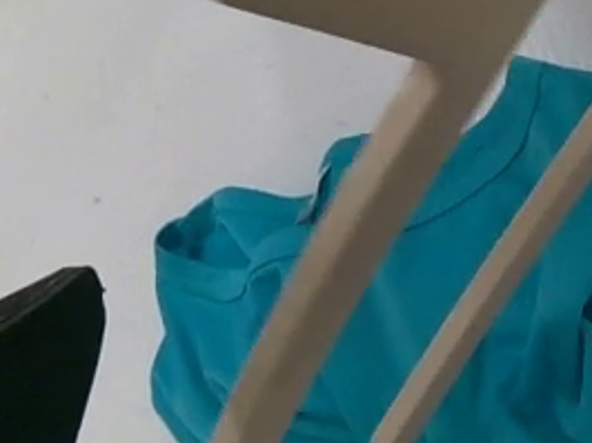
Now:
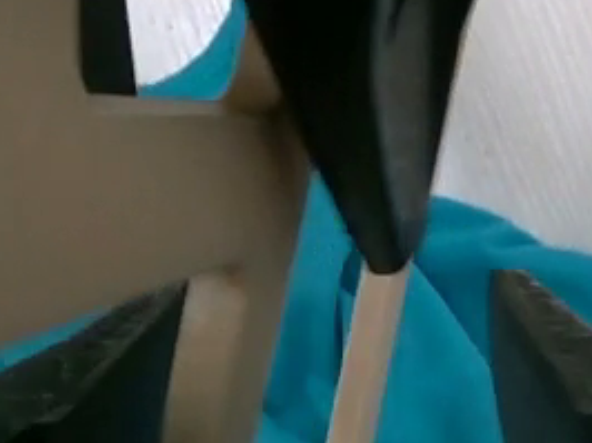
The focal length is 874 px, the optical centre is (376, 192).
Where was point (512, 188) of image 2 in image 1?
out of view
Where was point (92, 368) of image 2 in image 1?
on the gripper
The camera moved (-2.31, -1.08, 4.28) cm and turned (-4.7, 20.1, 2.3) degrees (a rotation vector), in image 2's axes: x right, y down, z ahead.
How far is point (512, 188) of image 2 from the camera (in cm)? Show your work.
In image 1: out of view, so can't triangulate
Estimated depth ≈ 28.2 cm
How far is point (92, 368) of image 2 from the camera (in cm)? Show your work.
In image 1: it moves with the camera, so can't triangulate
Estimated depth ≈ 9.9 cm
